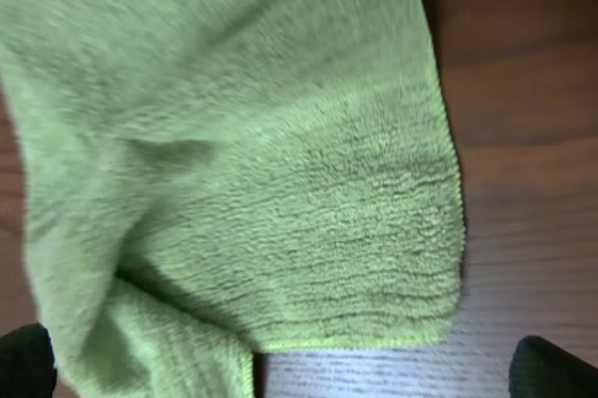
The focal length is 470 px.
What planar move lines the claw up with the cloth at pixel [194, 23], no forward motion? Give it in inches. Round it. Left 1 inch, then up 2 inches
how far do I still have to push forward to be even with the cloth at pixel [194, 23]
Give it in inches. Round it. Approximately 5 inches
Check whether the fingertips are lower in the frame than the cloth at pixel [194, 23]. Yes
